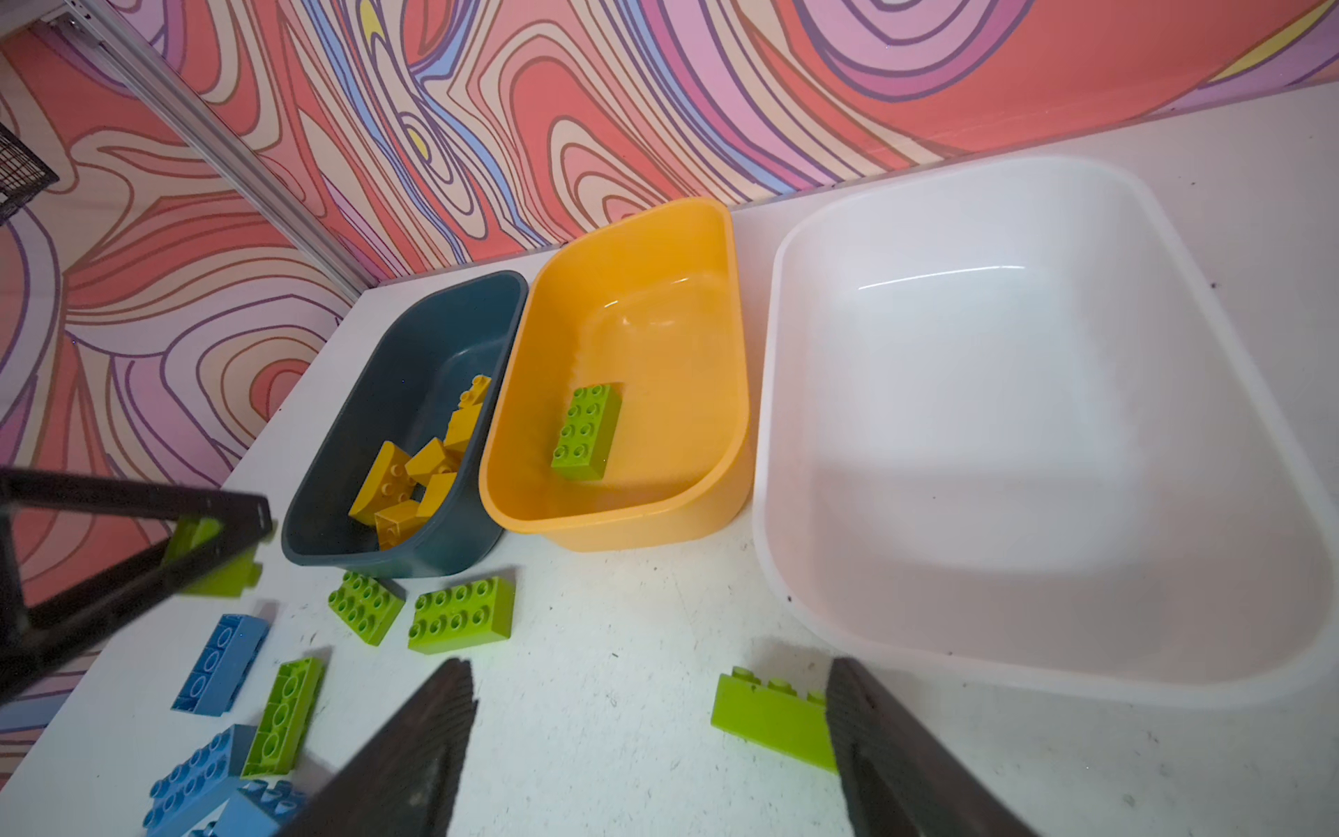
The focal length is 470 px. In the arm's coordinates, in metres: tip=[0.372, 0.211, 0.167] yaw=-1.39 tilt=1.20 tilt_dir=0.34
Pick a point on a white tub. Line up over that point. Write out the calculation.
White tub: at (979, 472)
Spot straight below the gripper: (778, 766)
Offset right in the picture ≈ 0.121 m
Offset up in the picture ≈ 0.106 m
Picture right, in the arm's axes = (cos(yaw), sin(yaw)) = (cos(-1.39), sin(-1.39)) = (0.180, -0.984)
Picture up, in the arm's axes = (-sin(yaw), cos(yaw)) = (0.984, 0.180)
Move = offset right × picture right + offset up × picture up = 0.121 × (0.180, -0.984) + 0.106 × (0.984, 0.180) = (0.126, -0.100) m
Target = tip + move = (0.372, 0.211) + (0.126, -0.100) = (0.498, 0.111) m
Length of the move = √(0.126² + (-0.100)²) = 0.161 m
Already lined up (within 0.02 m)? 0.161 ≥ 0.02, so no
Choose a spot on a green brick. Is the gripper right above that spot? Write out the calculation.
Green brick: at (770, 718)
Spot straight below the gripper: (778, 766)
Offset right in the picture ≈ 0.005 m
Offset up in the picture ≈ 0.012 m
Picture right, in the arm's axes = (cos(yaw), sin(yaw)) = (cos(-1.39), sin(-1.39)) = (0.180, -0.984)
Picture up, in the arm's axes = (-sin(yaw), cos(yaw)) = (0.984, 0.180)
Move = offset right × picture right + offset up × picture up = 0.005 × (0.180, -0.984) + 0.012 × (0.984, 0.180) = (0.013, -0.003) m
Target = tip + move = (0.372, 0.211) + (0.013, -0.003) = (0.385, 0.208) m
Length of the move = √(0.013² + (-0.003)²) = 0.013 m
Lined up (within 0.02 m)? 0.013 < 0.02, so yes
